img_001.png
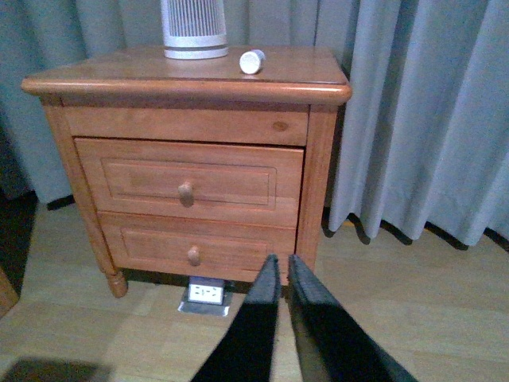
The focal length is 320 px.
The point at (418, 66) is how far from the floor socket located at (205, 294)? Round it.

70 cm.

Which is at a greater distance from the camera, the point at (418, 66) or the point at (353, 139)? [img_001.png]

The point at (353, 139).

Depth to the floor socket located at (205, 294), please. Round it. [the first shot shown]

74 cm.

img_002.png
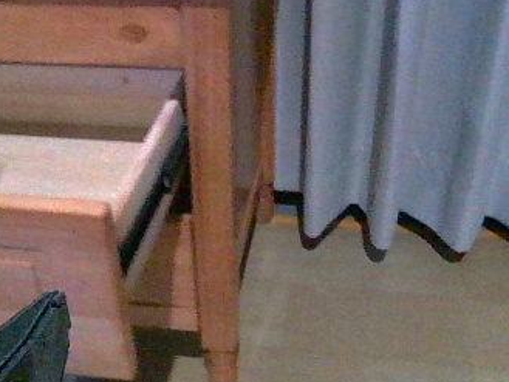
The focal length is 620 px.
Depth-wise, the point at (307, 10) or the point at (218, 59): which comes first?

The point at (218, 59).

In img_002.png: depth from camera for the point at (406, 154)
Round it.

92 cm.

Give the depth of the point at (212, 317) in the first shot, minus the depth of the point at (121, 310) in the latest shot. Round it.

32 cm.

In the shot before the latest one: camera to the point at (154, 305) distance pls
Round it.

73 cm.

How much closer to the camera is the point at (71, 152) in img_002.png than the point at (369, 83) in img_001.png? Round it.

15 cm.

